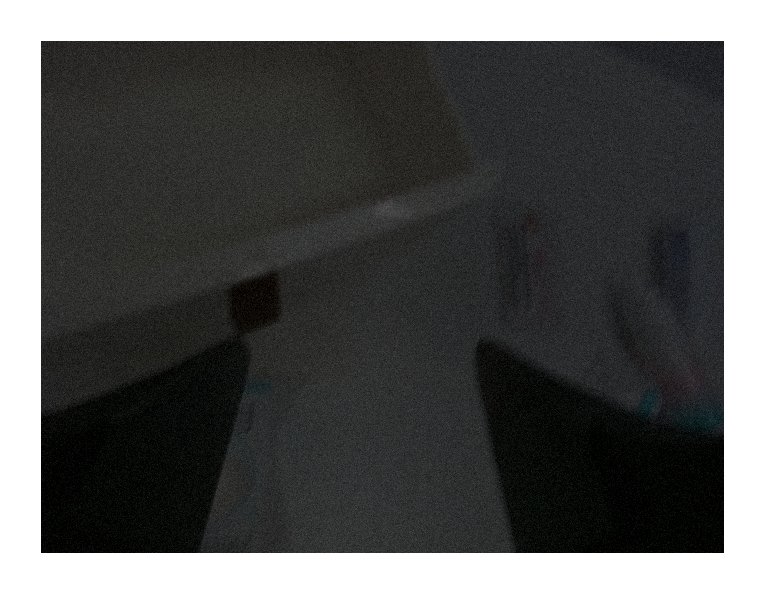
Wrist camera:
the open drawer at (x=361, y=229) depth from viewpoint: 6.9 inches.
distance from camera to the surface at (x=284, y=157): 13.0 inches.
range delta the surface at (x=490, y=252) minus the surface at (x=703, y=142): -6.6 inches.
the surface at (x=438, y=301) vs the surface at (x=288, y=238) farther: The surface at (x=438, y=301).
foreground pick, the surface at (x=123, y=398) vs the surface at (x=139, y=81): The surface at (x=123, y=398).
